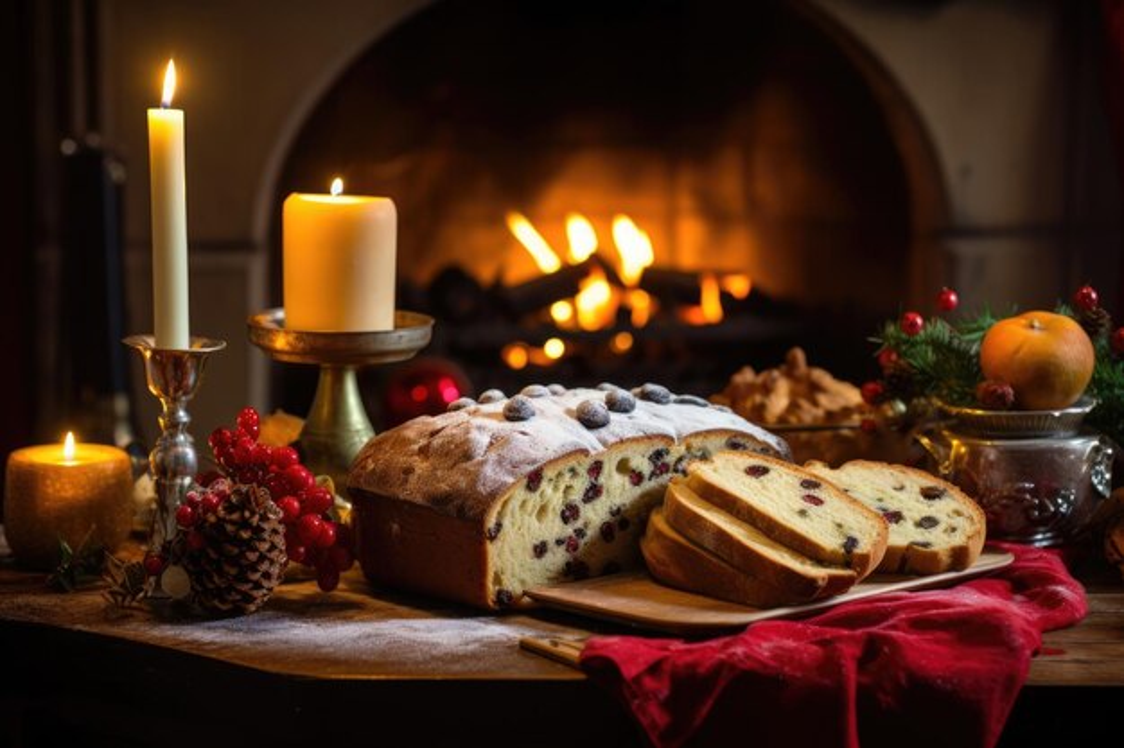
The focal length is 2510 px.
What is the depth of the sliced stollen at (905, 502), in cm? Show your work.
Edges: (805, 464), (982, 552)
Physical size ≈ 12.5 cm
Apparent size = √((982 − 805)² + (552 − 464)²) = 198 px
Depth = focal length × physical size ÷ apparent size = 2510 × 12.5 ÷ 198 = 158.5 cm
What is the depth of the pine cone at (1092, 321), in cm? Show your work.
Edges: (1081, 309), (1103, 338)
Physical size ≈ 2.5 cm
Apparent size = √((1103 − 1081)² + (338 − 309)²) = 36 px
Depth = focal length × physical size ÷ apparent size = 2510 × 2.5 ÷ 36 = 174.3 cm
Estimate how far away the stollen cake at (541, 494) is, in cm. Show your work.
Edges: (364, 574), (771, 433)
Physical size ≈ 26.7 cm
Apparent size = √((771 − 364)² + (574 − 433)²) = 431 px
Depth = focal length × physical size ÷ apparent size = 2510 × 26.7 ÷ 431 = 155.5 cm
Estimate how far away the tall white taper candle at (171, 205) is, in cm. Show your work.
Edges: (169, 60), (178, 351)
Physical size ≈ 17.5 cm
Apparent size = √((178 − 169)² + (351 − 60)²) = 291 px
Depth = focal length × physical size ÷ apparent size = 2510 × 17.5 ÷ 291 = 150.9 cm
